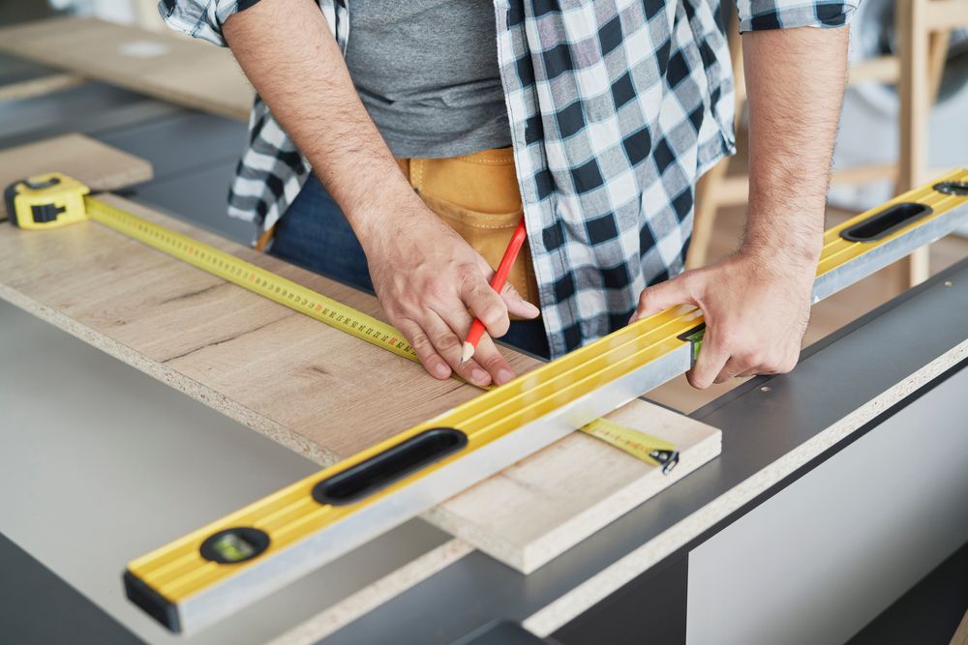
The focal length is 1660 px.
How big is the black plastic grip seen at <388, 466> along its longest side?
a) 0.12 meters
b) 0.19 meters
a
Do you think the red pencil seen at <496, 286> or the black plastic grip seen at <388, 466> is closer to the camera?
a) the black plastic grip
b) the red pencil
a
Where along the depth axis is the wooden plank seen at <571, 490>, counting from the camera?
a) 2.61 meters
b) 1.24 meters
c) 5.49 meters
b
